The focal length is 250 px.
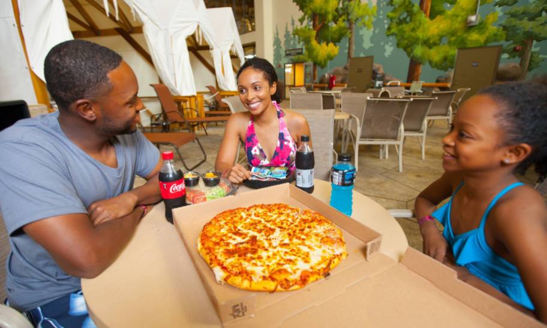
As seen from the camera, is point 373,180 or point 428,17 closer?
point 373,180

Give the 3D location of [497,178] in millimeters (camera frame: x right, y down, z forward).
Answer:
(779, 50, 857)

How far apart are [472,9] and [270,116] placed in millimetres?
9056

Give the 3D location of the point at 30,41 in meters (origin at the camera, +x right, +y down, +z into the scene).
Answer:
(-2.76, -1.40, 2.80)

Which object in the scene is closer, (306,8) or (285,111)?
(285,111)

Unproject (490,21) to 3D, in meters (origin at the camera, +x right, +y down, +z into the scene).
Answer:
(6.34, -4.15, 7.18)

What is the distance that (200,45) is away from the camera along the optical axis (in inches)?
361

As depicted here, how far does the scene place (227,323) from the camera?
54cm

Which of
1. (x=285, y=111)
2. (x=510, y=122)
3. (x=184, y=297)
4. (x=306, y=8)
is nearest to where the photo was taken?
(x=184, y=297)

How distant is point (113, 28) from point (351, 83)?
8.40 metres

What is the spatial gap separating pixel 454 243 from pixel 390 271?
474 millimetres

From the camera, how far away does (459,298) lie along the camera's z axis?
60 centimetres

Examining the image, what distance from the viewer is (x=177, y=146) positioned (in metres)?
3.55

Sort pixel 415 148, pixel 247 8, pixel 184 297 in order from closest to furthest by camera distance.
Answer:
1. pixel 184 297
2. pixel 415 148
3. pixel 247 8

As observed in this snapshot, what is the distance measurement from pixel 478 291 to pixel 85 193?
1.28m

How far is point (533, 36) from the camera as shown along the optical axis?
6.44m

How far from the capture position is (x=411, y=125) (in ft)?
13.5

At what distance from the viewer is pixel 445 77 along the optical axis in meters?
8.27

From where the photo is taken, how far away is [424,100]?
3697 millimetres

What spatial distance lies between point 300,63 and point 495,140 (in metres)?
11.6

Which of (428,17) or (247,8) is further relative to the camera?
(247,8)

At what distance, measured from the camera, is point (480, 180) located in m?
0.89

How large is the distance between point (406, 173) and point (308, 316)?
377 cm
